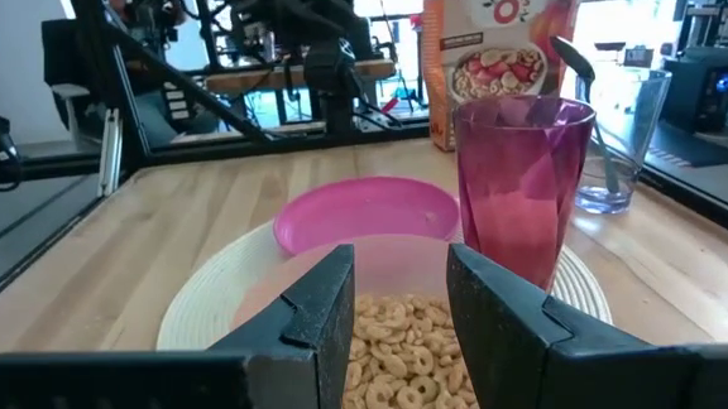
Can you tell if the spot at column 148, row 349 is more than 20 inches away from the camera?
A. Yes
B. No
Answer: B
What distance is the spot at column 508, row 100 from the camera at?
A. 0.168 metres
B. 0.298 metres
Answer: B
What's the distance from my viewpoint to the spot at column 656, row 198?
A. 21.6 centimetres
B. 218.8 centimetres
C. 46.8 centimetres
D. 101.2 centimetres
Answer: C
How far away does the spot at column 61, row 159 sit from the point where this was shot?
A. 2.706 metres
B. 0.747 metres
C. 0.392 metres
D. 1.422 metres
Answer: B
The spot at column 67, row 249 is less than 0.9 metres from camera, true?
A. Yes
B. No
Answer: A
